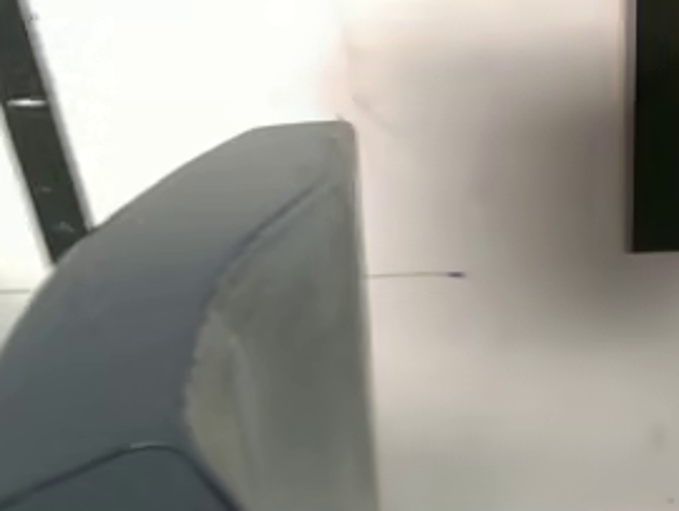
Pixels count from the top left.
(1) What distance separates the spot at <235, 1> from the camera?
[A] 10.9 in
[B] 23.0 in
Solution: A
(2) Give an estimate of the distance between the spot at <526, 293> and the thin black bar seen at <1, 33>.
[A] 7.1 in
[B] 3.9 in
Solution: A
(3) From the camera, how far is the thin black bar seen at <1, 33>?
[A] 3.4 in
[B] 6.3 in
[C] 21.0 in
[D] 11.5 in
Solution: D
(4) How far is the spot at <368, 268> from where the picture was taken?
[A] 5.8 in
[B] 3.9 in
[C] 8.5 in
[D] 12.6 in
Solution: D
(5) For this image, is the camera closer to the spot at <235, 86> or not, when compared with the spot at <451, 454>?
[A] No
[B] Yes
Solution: B
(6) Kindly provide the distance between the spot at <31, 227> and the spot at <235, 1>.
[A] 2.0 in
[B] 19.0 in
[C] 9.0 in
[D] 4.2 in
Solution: D
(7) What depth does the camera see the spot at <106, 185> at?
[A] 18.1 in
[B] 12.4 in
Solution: B
